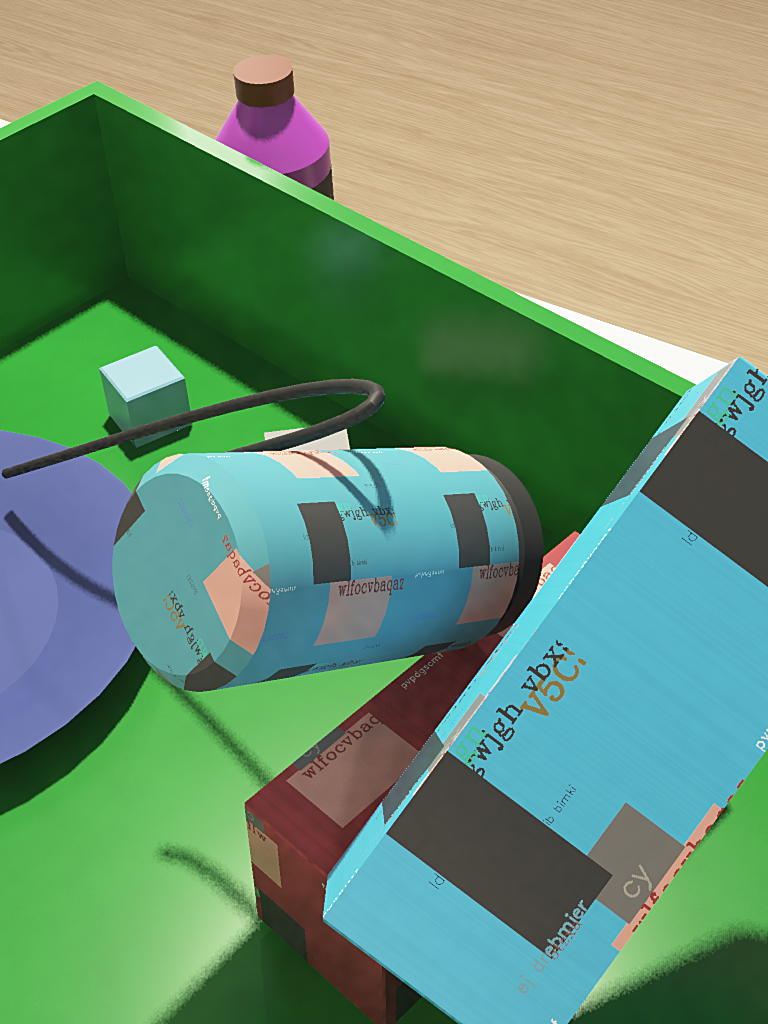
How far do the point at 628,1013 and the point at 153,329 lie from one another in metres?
0.471

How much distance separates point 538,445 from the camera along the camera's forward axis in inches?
28.75

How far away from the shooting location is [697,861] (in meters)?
0.623

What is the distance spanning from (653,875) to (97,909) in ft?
0.828

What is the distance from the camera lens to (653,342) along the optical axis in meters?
0.864

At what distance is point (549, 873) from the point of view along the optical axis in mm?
458

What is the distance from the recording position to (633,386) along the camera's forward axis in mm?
662

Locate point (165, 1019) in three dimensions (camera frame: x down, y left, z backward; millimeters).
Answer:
(185, 79, -585)

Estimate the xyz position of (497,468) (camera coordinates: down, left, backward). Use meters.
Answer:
(-0.016, -0.041, -0.587)

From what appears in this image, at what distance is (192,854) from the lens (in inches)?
25.05

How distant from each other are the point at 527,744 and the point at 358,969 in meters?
0.147

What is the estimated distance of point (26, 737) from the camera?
0.658 m

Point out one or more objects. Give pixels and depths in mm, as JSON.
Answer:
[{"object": "jar", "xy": [320, 560], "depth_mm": 495}]

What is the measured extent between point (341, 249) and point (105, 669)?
0.748 ft

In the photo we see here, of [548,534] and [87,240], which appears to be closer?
[548,534]

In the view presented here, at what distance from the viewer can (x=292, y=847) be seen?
1.787ft

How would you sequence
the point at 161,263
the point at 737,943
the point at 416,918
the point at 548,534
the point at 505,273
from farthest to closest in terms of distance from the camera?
the point at 505,273 > the point at 161,263 > the point at 548,534 > the point at 737,943 > the point at 416,918

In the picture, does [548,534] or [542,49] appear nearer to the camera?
[548,534]
